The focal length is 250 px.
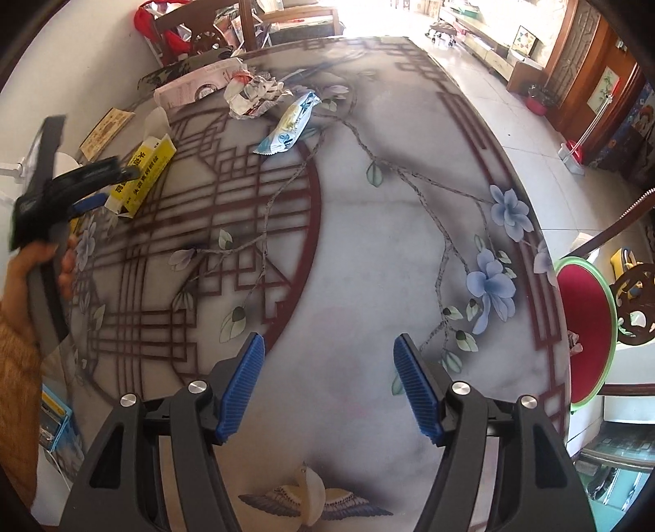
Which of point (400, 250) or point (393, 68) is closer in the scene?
point (400, 250)

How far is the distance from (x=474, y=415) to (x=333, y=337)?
136 mm

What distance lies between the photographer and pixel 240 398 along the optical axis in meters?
0.09

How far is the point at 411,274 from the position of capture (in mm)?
198

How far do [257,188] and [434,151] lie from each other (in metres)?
0.19

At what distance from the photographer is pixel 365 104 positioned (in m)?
0.27

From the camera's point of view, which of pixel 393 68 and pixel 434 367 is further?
pixel 393 68

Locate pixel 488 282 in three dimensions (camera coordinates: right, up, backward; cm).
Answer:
(14.0, -0.6, -18.9)

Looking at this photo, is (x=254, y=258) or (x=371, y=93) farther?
(x=371, y=93)

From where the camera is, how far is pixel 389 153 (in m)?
0.24

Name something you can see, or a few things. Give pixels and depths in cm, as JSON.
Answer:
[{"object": "wrapper", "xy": [288, 125], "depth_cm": 23.2}, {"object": "foil paper", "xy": [251, 96], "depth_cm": 22.7}, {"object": "table", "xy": [505, 273], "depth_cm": 18.9}]

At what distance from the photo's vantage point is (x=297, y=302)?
0.20 metres

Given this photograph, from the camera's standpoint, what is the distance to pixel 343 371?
18.1cm

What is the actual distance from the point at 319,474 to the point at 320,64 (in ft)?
1.77

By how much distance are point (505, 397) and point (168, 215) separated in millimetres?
389

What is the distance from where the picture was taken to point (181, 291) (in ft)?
0.70

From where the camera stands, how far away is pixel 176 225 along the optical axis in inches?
9.31

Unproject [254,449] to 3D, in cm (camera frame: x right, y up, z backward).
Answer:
(-6.2, -14.4, -16.5)
